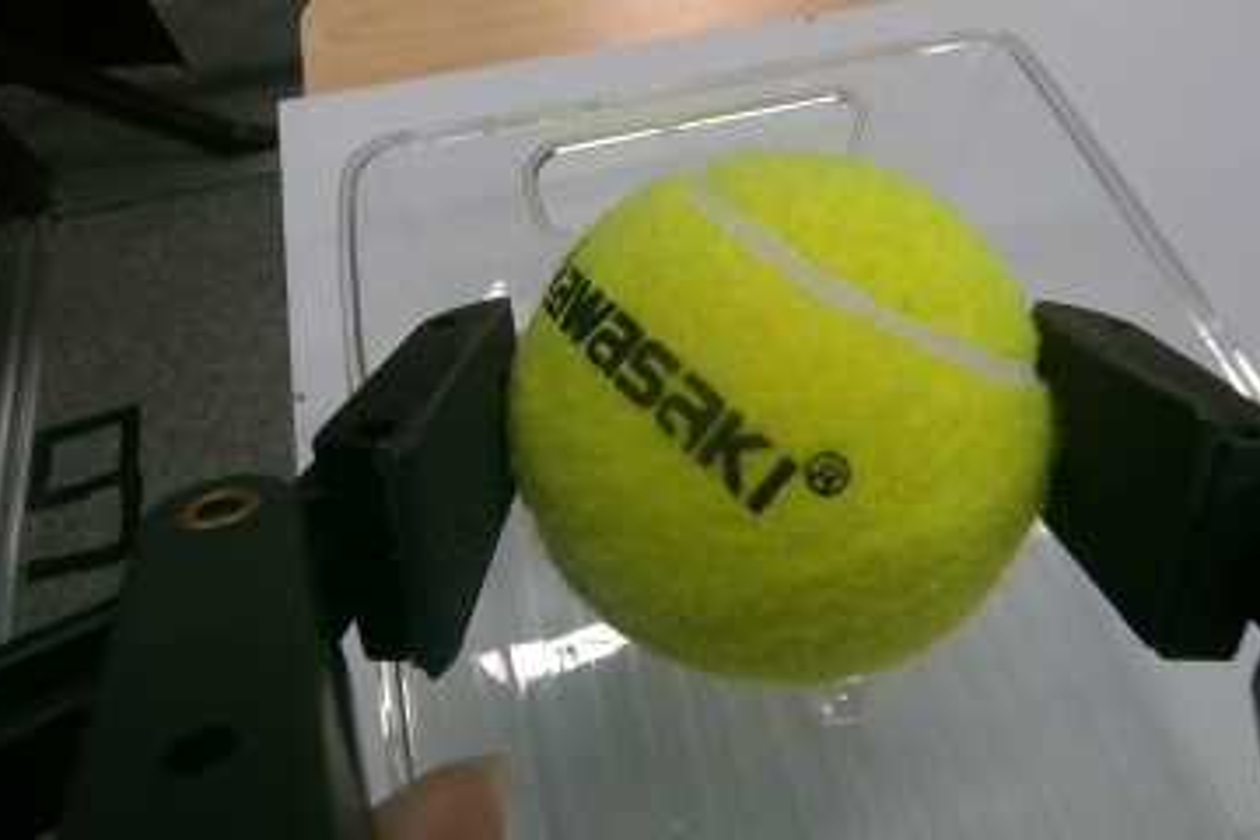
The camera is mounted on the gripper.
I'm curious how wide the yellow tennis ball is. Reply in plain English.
Probably around 2.6 inches.
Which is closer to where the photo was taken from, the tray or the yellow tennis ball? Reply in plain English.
Should be the yellow tennis ball.
